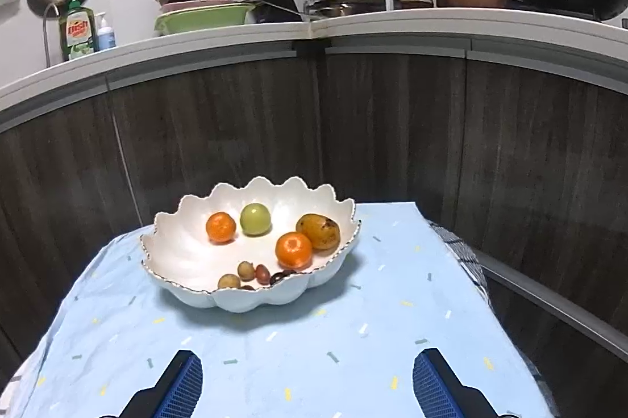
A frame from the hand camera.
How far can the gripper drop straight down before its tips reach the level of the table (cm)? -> 16
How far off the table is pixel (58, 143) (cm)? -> 20
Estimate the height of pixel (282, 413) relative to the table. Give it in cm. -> 0
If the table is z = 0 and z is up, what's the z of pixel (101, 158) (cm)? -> 15
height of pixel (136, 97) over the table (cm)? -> 23
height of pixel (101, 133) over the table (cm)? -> 19
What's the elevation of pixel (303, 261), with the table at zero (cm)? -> 2
